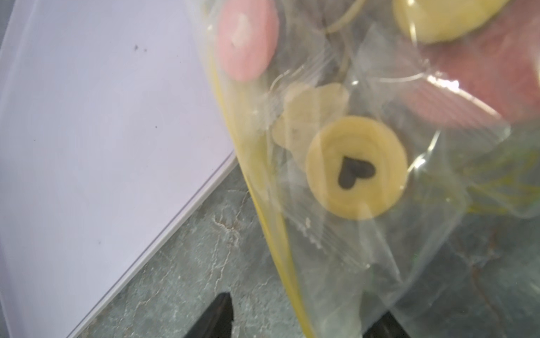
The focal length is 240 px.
Which is further off, pixel x=143, y=128 or pixel x=229, y=278?
a: pixel x=229, y=278 b: pixel x=143, y=128
b: pixel x=143, y=128
For this image, determine the depth of pixel x=158, y=303.
a: 8cm b: 4cm c: 17cm
c: 17cm
Would you say pixel x=535, y=160 is behind pixel x=89, y=170, depth-wise, from the camera's view?
a: No b: Yes
a: No
Where along the depth axis is pixel x=125, y=17, counting from the camera?
a: 49cm b: 11cm c: 18cm d: 30cm
c: 18cm
Please tell me the depth of pixel x=50, y=7 as seen from the camera.
a: 37cm b: 24cm
b: 24cm
